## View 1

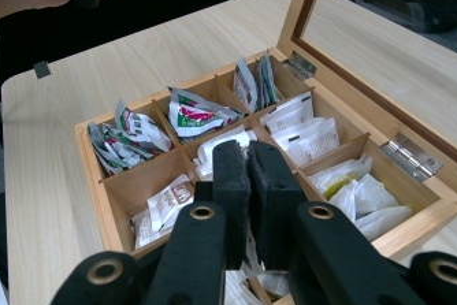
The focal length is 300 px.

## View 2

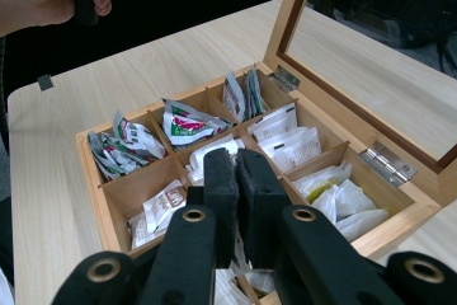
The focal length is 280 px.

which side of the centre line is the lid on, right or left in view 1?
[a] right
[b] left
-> a
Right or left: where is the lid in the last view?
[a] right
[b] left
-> a
